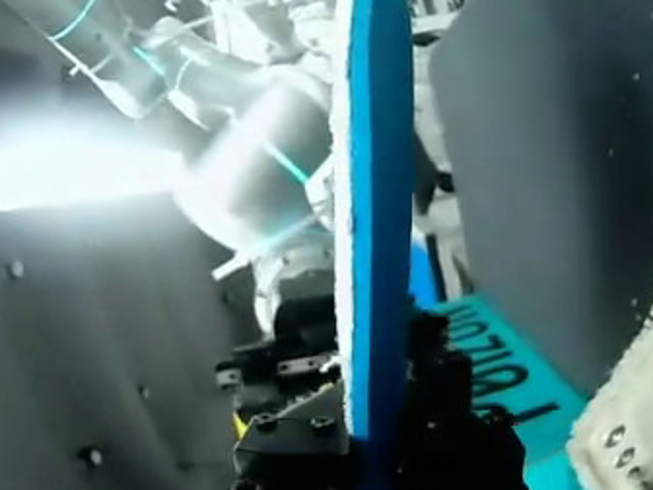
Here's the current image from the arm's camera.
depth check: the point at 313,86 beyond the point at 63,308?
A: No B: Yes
A
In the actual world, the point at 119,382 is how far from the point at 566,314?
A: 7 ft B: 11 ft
B
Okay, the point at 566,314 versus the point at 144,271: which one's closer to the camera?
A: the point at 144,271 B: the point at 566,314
B
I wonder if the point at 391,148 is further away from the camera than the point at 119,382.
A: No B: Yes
A
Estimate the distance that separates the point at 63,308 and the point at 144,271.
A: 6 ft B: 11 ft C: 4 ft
C
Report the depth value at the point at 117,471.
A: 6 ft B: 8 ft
B
